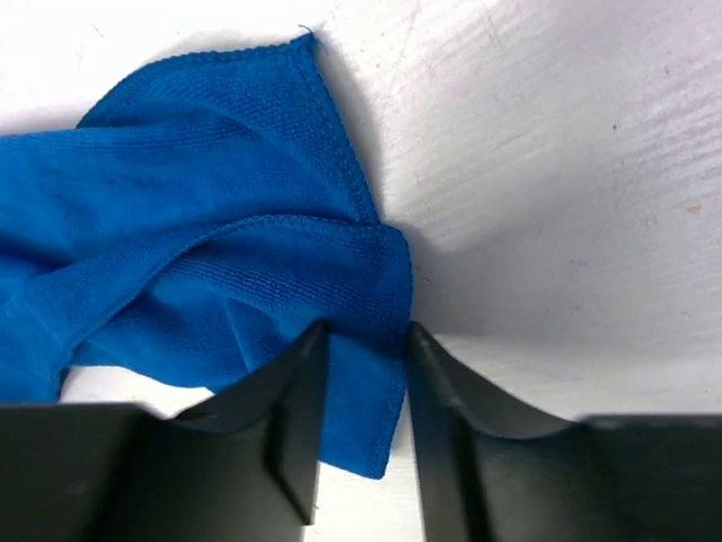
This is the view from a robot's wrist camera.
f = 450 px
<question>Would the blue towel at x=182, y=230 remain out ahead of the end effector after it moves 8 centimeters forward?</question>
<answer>no</answer>
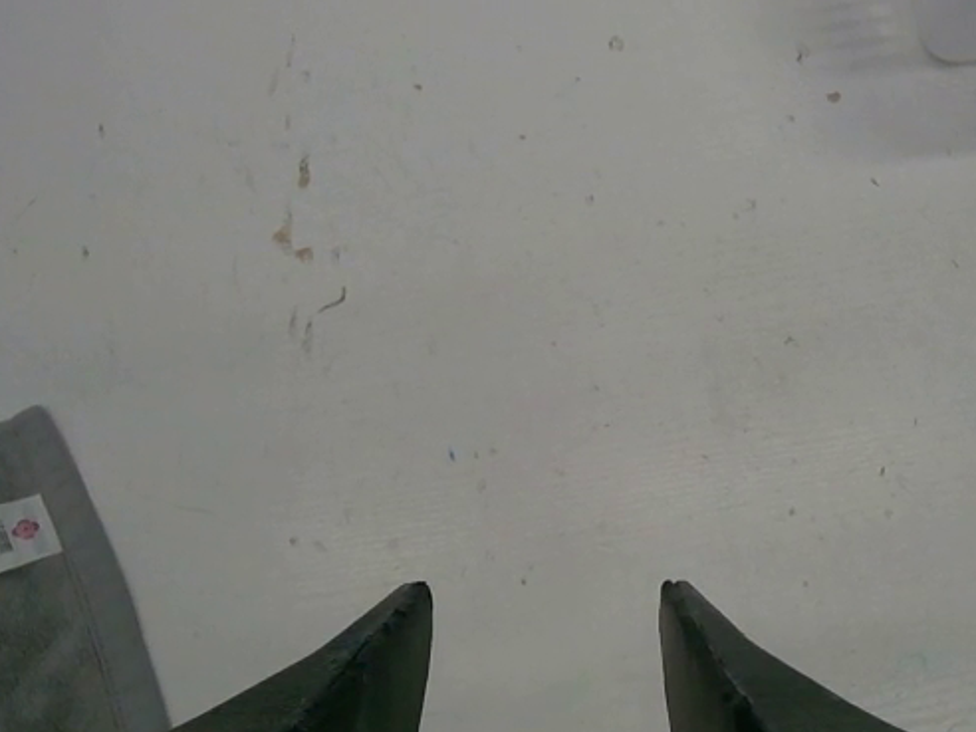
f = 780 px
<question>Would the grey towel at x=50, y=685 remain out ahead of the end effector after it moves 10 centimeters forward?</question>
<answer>no</answer>
